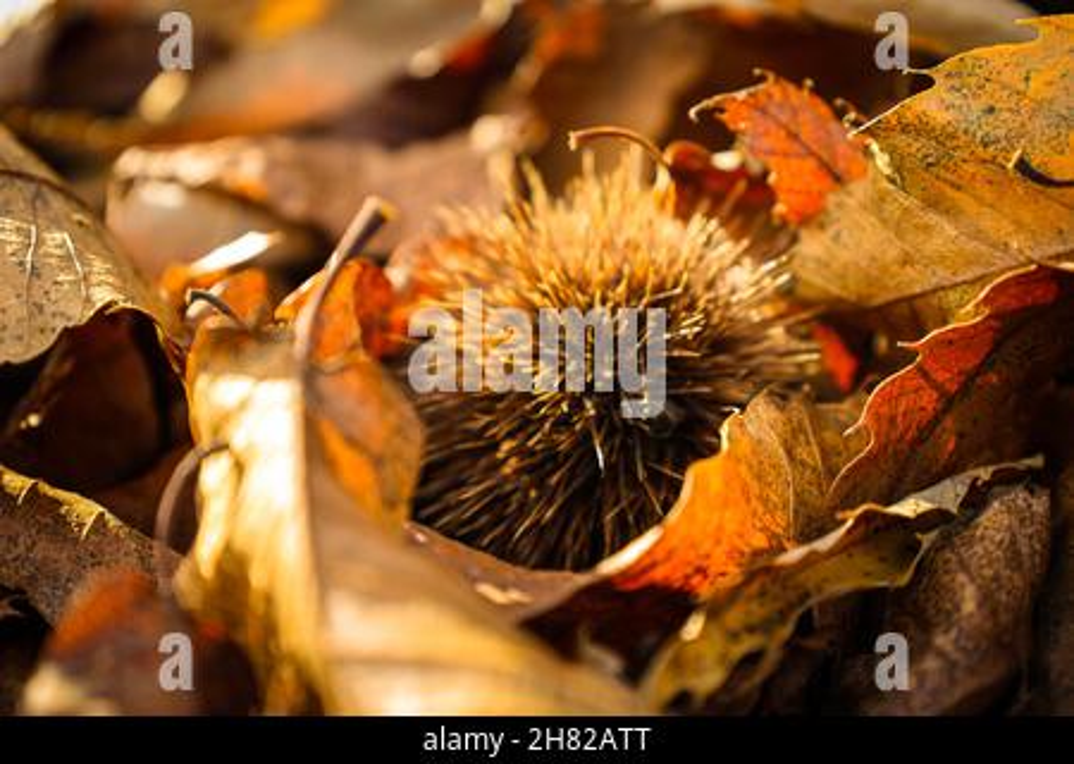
**Question:** Say how far the fallen dry leaf located at (342, 547) is from the orange autumn leaf located at (712, 526). (Unit: centimeters) Answer in a sentence.
**Answer:** The distance separating the fallen dry leaf located at (342, 547) and the orange autumn leaf located at (712, 526) is roughly 5.2 cm.

**Question:** 2.6 cm of clearance, enough for the spiny chestnut husk? Write 1 for yes and 0 for no.
**Answer:** 0

**Question:** Which is closest to the camera between the spiny chestnut husk and the fallen dry leaf located at (342, 547)? Answer in a sentence.
**Answer:** The spiny chestnut husk and the fallen dry leaf located at (342, 547) differ in depth, and the closer of them is the fallen dry leaf.

